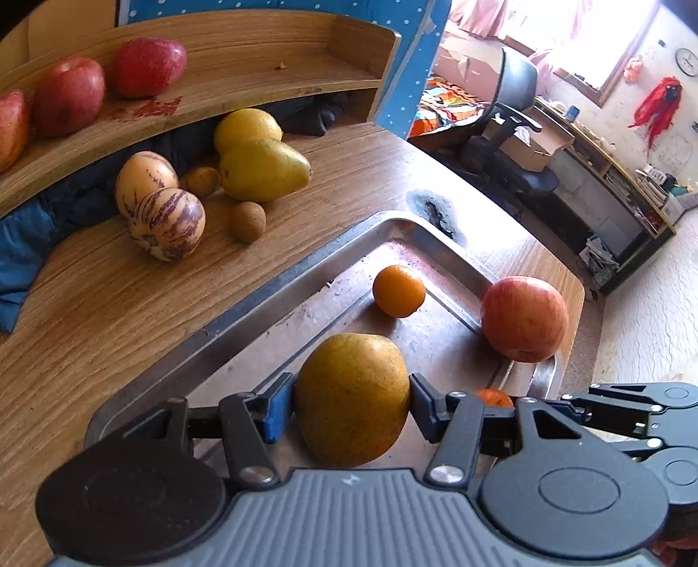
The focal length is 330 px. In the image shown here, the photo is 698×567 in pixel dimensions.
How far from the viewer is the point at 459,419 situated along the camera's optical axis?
3.29 inches

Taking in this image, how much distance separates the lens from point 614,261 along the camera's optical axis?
1634 mm

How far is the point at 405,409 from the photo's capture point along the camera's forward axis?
0.126m

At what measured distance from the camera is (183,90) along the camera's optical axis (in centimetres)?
21.3

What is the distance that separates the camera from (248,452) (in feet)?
0.224

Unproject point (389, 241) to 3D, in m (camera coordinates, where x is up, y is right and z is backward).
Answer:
(0.049, 0.031, -0.260)

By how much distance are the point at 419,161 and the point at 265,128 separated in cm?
19.5

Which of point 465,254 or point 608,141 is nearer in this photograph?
point 465,254

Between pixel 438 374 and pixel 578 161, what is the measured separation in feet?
7.166

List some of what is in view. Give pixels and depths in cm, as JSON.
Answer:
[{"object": "tray", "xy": [244, 305], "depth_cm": 17.9}, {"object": "bench", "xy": [109, 314], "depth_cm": 16.3}, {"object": "yellow-brown pear", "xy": [352, 399], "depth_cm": 11.9}]

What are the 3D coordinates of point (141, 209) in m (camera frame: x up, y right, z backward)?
(0.057, -0.129, -0.162)

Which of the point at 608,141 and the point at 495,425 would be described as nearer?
the point at 495,425

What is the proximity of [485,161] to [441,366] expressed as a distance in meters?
1.471

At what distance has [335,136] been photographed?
1.125 ft

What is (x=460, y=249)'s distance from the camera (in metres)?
0.259

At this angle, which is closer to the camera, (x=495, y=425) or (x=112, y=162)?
(x=495, y=425)

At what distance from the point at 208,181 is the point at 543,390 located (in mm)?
304

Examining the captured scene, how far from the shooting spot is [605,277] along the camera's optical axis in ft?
5.450
